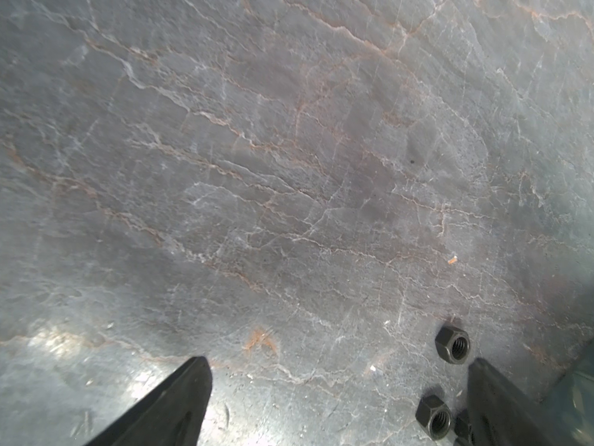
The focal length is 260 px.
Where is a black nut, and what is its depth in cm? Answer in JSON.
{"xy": [451, 342], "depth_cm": 17.6}
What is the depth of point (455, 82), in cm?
18.9
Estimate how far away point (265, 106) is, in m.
0.14
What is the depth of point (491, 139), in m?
0.20
